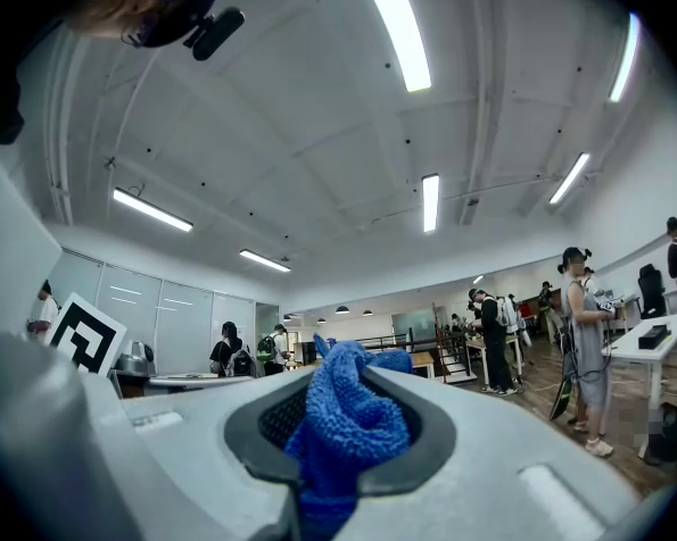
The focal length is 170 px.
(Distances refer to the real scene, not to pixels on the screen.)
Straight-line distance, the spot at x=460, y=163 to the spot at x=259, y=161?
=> 309.9 centimeters
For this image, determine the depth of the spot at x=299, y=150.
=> 214.5 centimeters
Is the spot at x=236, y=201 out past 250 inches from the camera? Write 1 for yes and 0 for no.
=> 0
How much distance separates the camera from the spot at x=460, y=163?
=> 218.9 centimeters
